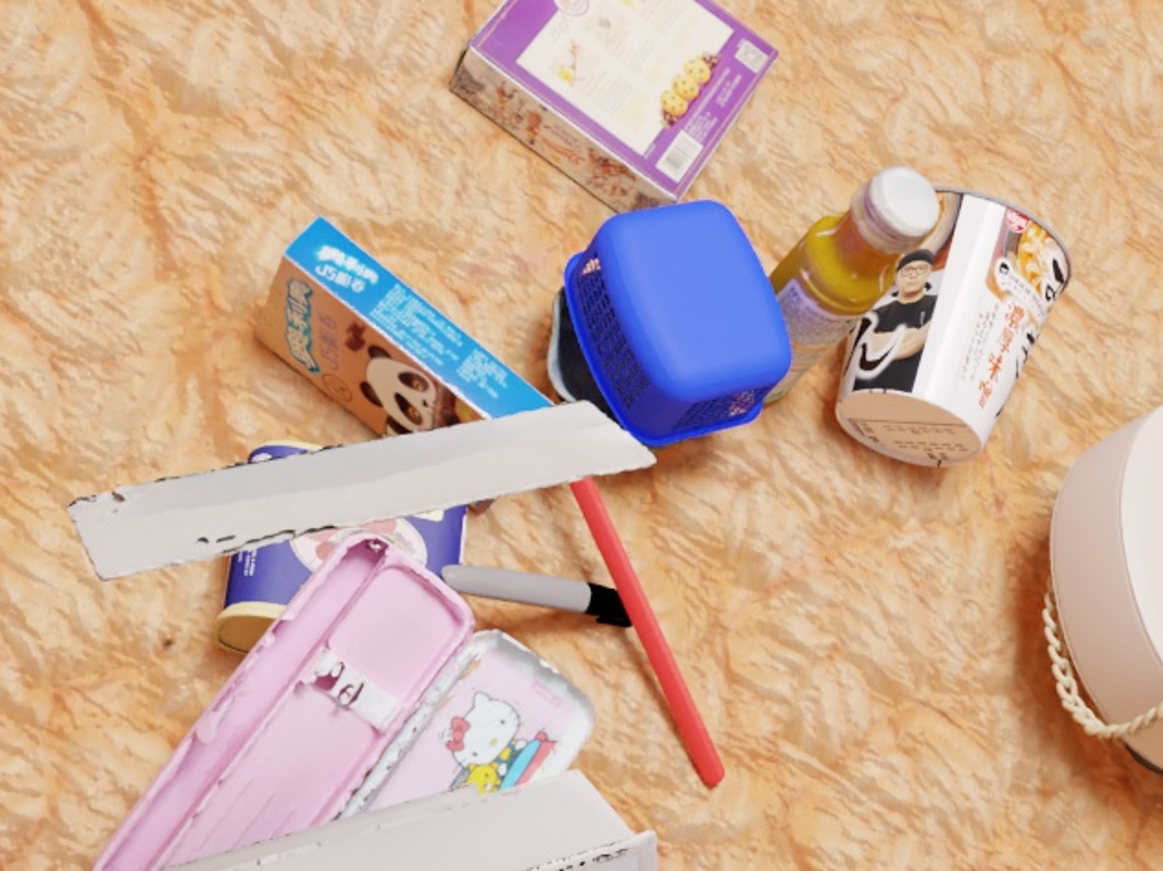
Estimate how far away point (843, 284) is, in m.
0.865
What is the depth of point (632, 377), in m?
0.883
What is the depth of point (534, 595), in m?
0.831
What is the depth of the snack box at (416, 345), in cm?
84.1
